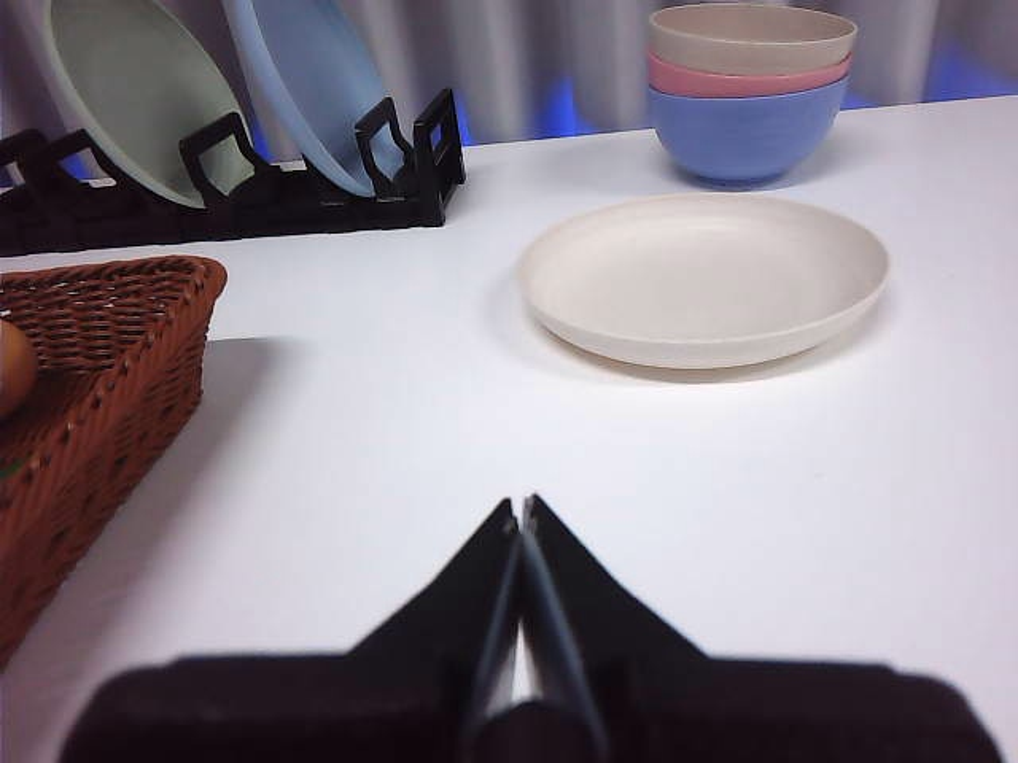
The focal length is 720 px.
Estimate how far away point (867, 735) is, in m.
0.053
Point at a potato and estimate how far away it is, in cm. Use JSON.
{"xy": [15, 369], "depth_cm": 33.2}
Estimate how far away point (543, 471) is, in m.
0.313
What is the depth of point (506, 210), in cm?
59.1
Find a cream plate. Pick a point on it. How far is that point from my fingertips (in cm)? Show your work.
Where the fingertips would meet: pixel (527, 551), depth ≈ 12.3 cm
Cream plate: pixel (708, 278), depth ≈ 43.8 cm
Ahead = object depth − fingertip depth = 43.8 − 12.3 = 31.5 cm
Right of the fingertips ≈ 11.3 cm
Down from the fingertips ≈ -9.1 cm
Distance = √(ahead² + right² + down²) = √(31.5² + 11.3² + (-9.1)²) = 34.7 cm
